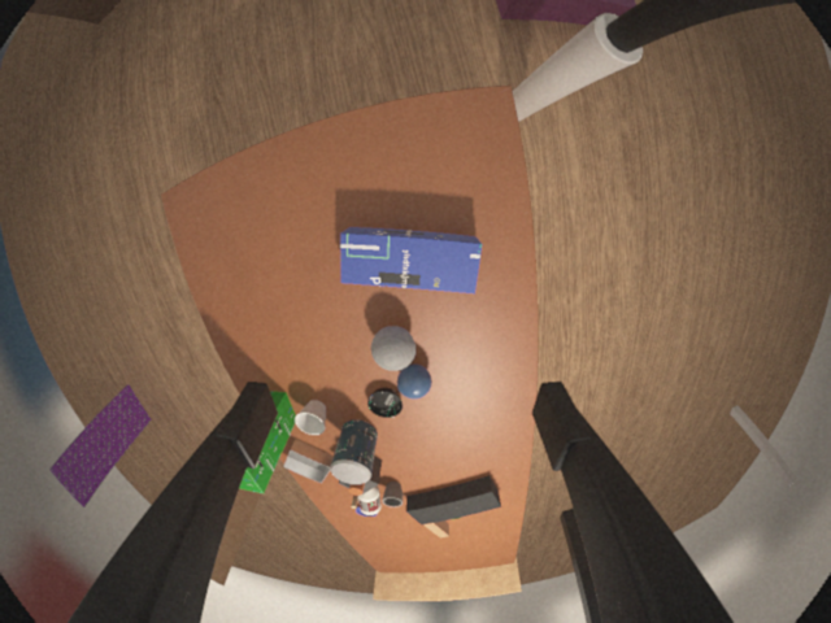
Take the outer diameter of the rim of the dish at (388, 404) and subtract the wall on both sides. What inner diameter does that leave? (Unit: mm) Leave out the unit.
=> 61
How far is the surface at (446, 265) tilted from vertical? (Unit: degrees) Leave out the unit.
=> 90
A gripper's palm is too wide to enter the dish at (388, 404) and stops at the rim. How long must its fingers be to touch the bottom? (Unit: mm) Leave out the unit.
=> 15
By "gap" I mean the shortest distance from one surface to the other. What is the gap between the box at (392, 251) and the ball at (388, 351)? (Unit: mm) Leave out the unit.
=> 70
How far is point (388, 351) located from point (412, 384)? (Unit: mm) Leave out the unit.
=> 74
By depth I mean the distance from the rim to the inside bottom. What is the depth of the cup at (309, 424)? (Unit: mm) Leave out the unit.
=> 40
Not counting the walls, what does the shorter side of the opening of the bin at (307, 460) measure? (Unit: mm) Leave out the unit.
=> 78
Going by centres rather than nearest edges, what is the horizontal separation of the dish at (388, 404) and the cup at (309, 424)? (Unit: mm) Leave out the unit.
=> 143
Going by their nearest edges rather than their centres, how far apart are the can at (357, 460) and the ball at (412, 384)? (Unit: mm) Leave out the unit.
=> 126
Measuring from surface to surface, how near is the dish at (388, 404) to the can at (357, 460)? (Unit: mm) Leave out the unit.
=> 40
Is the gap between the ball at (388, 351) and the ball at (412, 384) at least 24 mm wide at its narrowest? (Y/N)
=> N.
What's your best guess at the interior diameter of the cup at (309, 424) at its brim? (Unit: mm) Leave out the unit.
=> 55
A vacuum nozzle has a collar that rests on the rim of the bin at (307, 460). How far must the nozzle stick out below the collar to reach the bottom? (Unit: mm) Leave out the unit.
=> 33
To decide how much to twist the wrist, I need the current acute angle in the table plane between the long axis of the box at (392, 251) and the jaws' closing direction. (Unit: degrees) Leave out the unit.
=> 5
